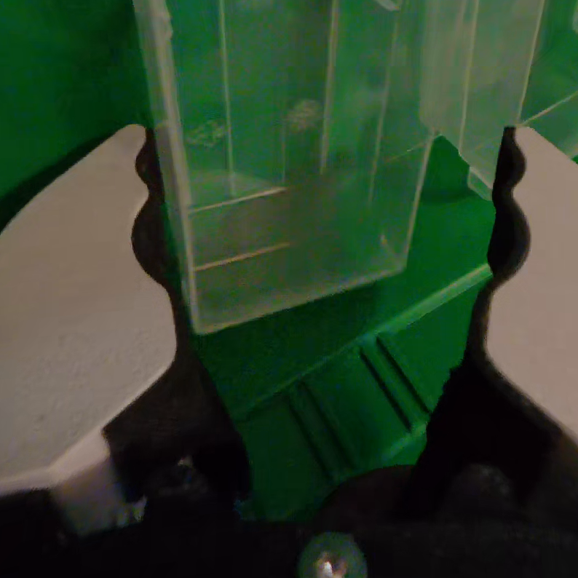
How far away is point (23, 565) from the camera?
6.1 centimetres

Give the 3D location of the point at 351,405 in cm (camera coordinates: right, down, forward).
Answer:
(1.7, 2.8, 16.3)

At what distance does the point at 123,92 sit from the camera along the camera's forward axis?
0.430 feet

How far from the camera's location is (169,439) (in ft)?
0.25

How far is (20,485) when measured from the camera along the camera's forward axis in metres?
0.07

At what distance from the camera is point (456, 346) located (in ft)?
0.55

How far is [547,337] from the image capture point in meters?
0.08

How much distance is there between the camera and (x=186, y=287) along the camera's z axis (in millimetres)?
141

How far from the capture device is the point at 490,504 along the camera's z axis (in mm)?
62

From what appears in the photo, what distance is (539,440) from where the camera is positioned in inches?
2.70
